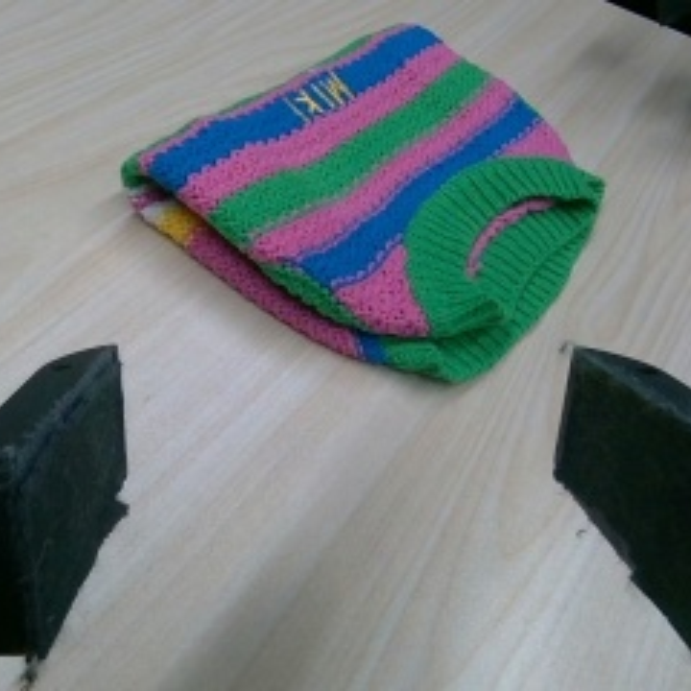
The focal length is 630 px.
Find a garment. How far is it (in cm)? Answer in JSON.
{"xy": [378, 194], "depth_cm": 22.8}
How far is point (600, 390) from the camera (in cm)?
8.9
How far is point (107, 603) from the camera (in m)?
0.145
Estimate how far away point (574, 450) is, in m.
0.094
